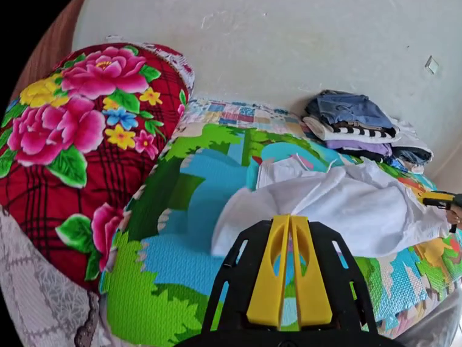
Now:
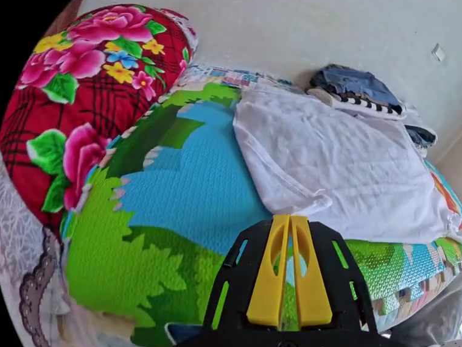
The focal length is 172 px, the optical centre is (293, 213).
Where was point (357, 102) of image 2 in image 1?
[349, 131]
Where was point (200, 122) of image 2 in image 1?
[201, 177]
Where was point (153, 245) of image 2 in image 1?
[175, 298]
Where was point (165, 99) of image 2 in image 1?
[167, 149]
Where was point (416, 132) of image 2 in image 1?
[410, 152]
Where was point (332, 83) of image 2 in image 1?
[324, 114]
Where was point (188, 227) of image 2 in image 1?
[200, 283]
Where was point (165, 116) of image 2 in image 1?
[170, 171]
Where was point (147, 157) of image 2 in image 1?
[160, 220]
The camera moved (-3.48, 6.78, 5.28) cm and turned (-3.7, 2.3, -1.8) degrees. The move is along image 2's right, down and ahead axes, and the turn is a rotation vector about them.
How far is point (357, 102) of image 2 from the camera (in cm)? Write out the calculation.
Match in image 1: (349, 131)
Lens distortion: too large to triangulate
Estimated depth: about 56.2 cm
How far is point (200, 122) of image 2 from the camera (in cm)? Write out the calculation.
Match in image 1: (201, 177)
Lens distortion: too large to triangulate
Estimated depth: about 27.7 cm
